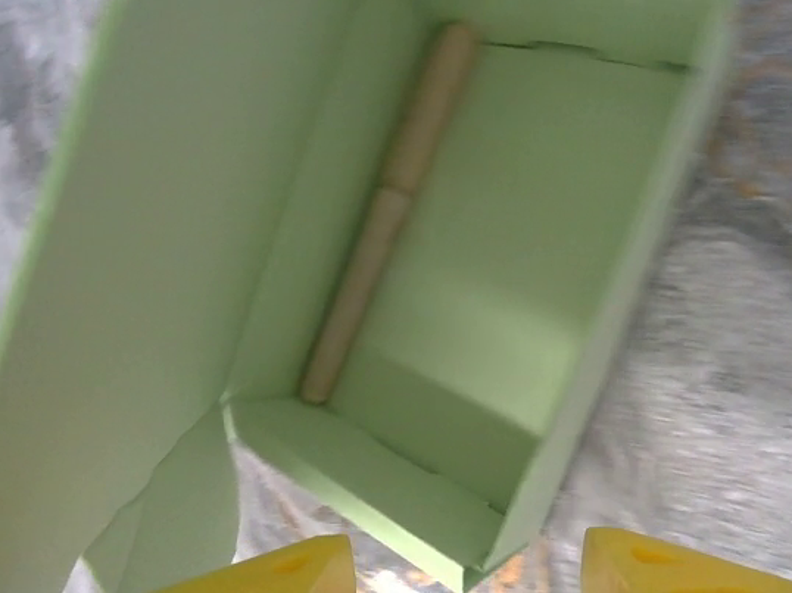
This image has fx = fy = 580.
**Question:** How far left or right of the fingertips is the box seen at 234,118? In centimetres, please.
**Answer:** 5.3 left

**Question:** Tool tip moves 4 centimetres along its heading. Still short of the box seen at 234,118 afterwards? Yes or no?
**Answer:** yes

